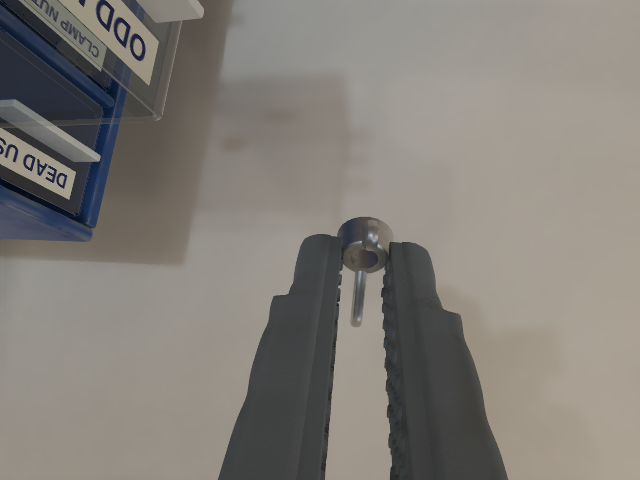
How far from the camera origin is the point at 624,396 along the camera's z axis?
1.010 ft

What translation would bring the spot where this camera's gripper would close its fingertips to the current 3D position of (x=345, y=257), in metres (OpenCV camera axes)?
(-0.005, -0.002, -0.005)

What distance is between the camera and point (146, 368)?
0.396 metres

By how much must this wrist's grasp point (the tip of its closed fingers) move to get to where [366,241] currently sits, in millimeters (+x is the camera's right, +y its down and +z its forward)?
(-1, -7, -24)

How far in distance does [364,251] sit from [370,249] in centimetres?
2.5

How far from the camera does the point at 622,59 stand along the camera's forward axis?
36.1 centimetres

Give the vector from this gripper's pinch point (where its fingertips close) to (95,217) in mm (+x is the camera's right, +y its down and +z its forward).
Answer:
(-131, -19, 147)

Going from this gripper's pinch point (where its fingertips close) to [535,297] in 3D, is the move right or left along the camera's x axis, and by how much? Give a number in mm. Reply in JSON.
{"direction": "right", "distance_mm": 110}

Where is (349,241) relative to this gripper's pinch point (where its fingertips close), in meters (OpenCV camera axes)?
(-0.004, -0.007, -0.008)

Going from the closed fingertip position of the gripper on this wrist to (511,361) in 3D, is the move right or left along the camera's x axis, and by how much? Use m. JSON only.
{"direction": "right", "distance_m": 0.094}

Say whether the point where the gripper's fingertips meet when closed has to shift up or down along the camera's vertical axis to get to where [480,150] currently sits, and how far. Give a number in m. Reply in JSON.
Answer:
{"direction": "up", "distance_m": 0.063}

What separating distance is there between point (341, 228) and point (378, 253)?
0.043 ft

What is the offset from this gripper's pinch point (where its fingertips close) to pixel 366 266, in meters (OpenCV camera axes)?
(0.001, 0.000, -0.002)

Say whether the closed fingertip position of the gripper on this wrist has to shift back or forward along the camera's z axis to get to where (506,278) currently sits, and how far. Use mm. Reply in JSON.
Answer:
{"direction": "forward", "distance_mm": 176}

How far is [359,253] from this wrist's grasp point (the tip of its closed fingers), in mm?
4

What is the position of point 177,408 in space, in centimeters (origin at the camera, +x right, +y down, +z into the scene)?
(-9.2, 10.8, 38.1)

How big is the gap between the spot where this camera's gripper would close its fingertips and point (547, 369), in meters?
0.201

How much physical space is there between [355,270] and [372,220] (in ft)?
0.071

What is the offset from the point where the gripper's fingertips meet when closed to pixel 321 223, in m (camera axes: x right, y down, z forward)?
(-0.011, -0.018, 0.221)

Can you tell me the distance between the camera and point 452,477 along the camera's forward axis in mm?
84
